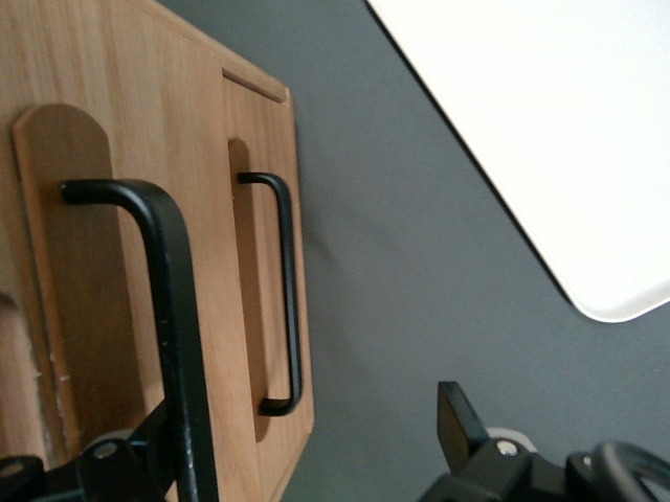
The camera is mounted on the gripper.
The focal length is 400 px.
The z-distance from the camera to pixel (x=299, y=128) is 380 millimetres.
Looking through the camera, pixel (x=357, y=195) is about 381 millimetres away.
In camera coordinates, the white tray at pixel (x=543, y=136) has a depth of 337 millimetres.
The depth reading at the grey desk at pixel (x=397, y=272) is 387 millimetres.
